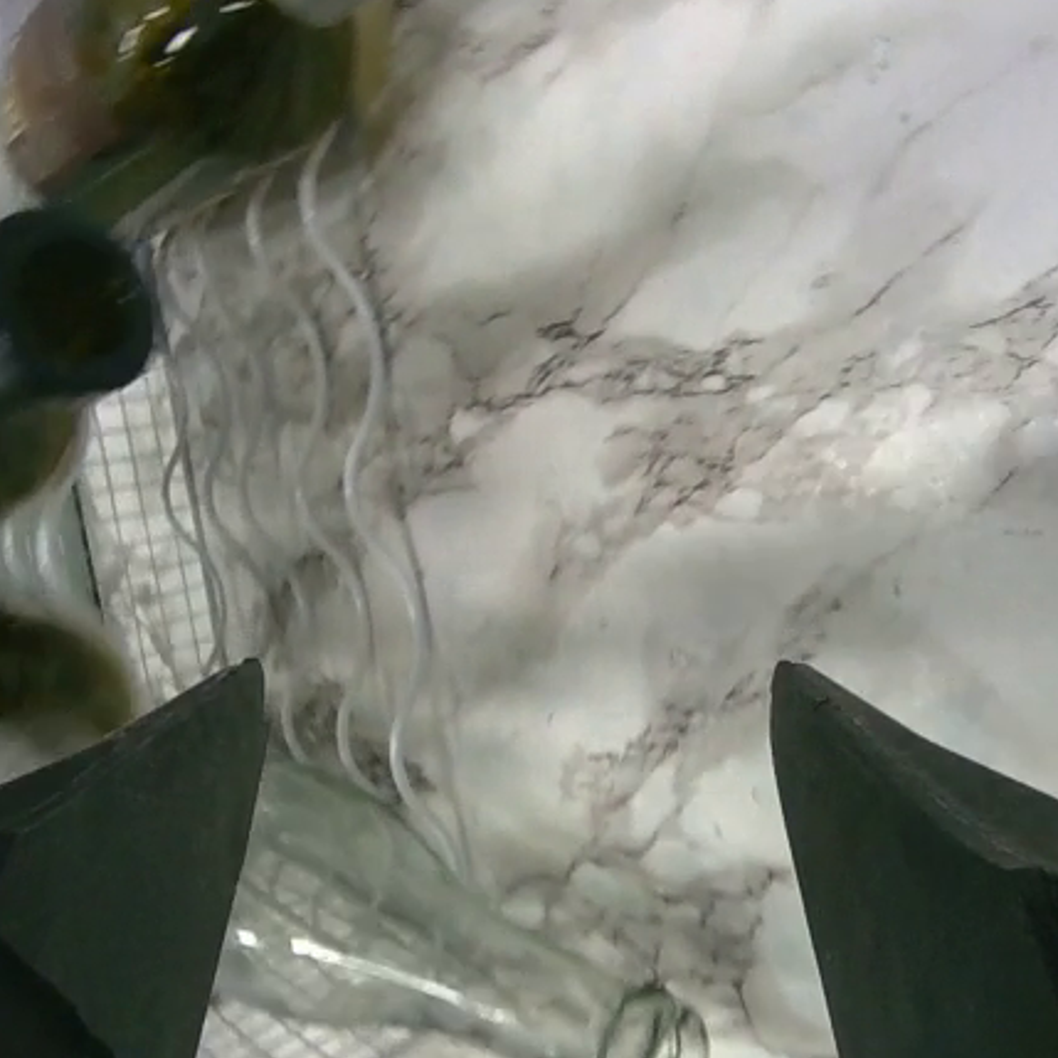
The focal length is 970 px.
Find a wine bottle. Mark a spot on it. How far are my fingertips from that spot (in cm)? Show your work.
Where the fingertips would meet: pixel (514, 689), depth ≈ 14.9 cm
Wine bottle: pixel (159, 75), depth ≈ 25.7 cm
Ahead = object depth - fingertip depth = 25.7 - 14.9 = 10.8 cm
Right of the fingertips ≈ -10.0 cm
Down from the fingertips ≈ -15.0 cm
Total distance = √(ahead² + right² + down²) = √(10.8² + (-10.0)² + (-15.0)²) = 21.0 cm
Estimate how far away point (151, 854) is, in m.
0.10
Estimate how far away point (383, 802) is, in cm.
37.1
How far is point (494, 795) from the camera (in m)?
0.33
